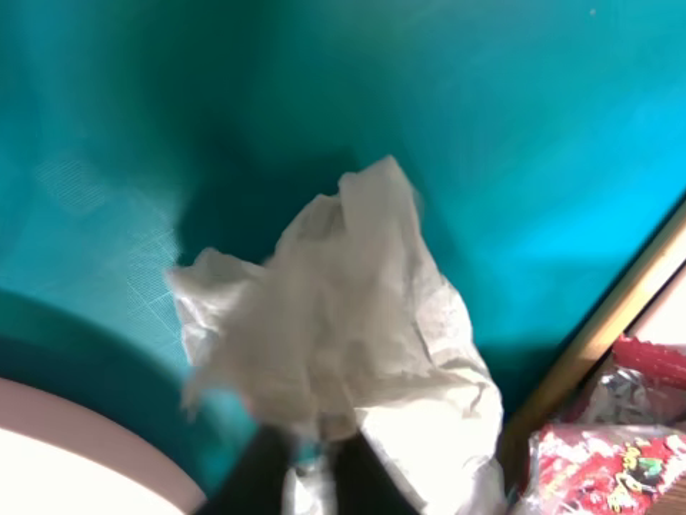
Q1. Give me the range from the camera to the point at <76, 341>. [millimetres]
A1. around 110 millimetres

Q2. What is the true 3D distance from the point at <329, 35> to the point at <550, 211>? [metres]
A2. around 0.063 metres

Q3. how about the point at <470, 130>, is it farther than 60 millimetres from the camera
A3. yes

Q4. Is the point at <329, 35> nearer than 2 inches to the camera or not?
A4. no

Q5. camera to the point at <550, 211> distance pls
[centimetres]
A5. around 10.9 centimetres

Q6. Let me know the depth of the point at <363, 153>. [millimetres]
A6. around 96 millimetres

